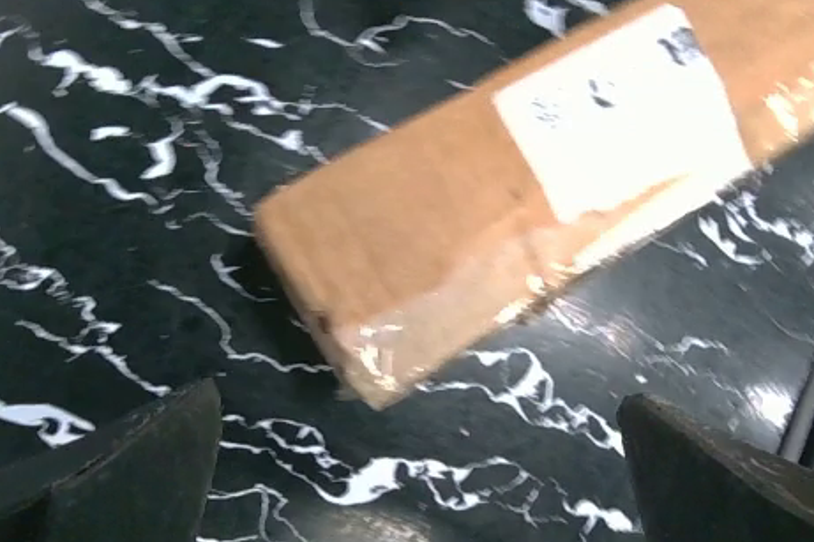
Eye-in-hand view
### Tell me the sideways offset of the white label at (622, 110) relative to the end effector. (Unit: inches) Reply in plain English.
Close to 2.5 in right.

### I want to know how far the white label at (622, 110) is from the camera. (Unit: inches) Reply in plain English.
Close to 9.0 in.

